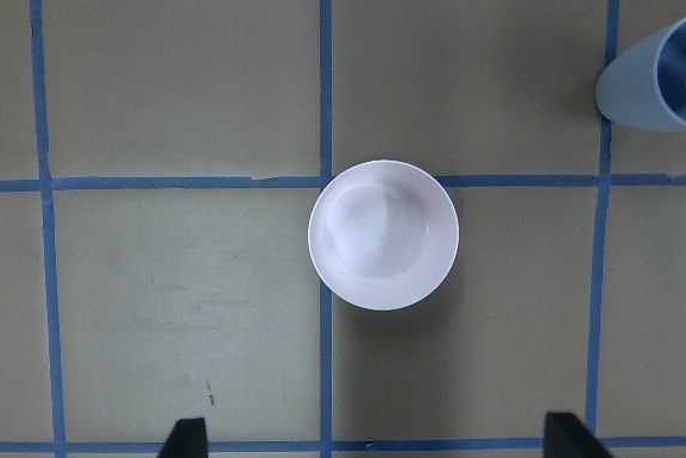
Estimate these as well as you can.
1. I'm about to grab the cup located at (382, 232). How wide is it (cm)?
about 11.9 cm
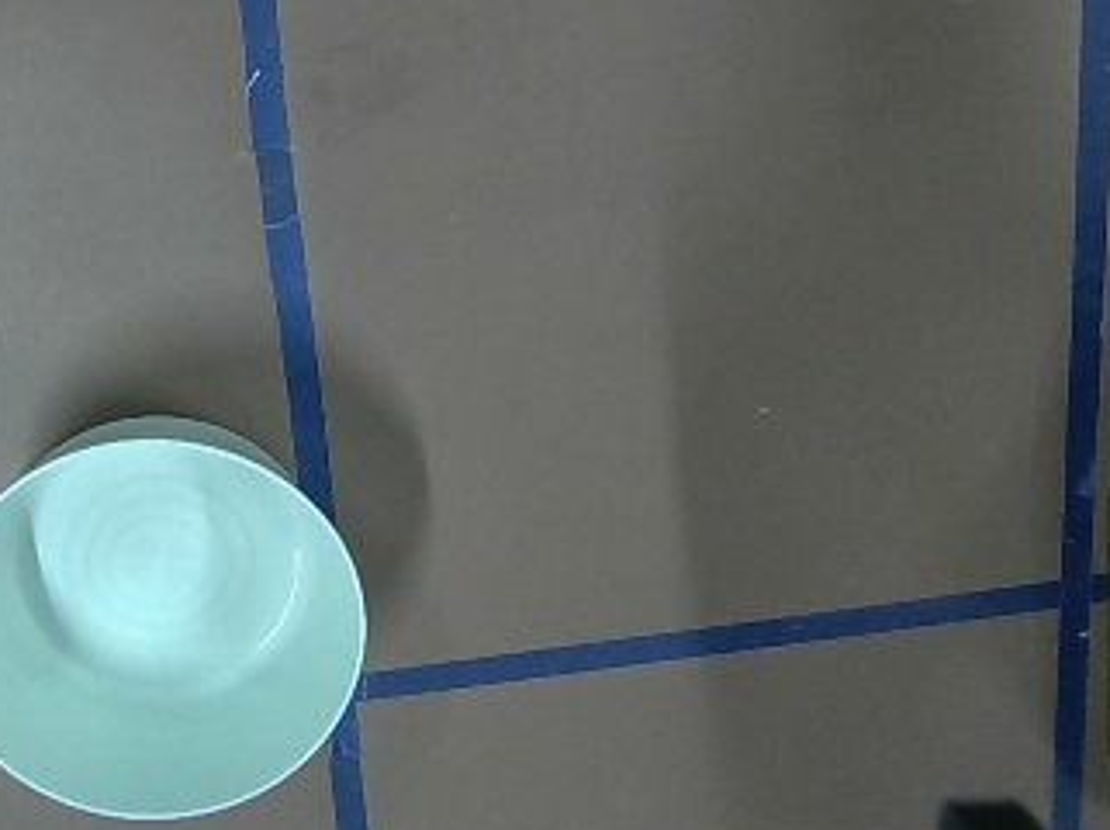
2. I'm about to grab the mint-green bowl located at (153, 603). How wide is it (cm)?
about 11.4 cm
